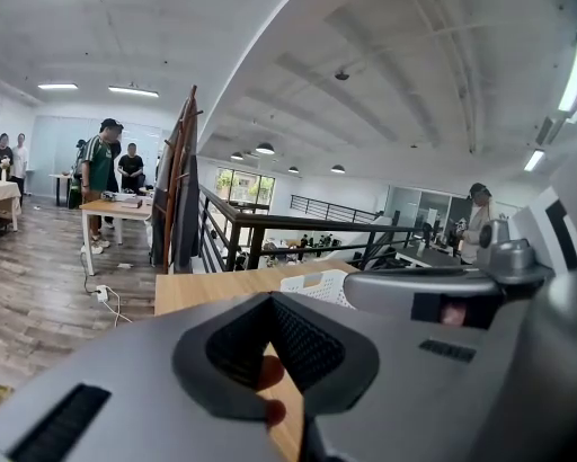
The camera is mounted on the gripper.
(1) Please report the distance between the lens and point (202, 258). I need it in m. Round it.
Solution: 1.83 metres
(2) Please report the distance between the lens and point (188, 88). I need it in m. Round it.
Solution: 2.99 metres
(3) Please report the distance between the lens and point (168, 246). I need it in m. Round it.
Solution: 0.89 metres
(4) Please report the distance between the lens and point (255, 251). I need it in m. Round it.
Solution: 1.05 metres
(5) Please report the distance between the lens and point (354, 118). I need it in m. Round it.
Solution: 4.16 metres
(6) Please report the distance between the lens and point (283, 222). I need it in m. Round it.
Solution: 1.08 metres
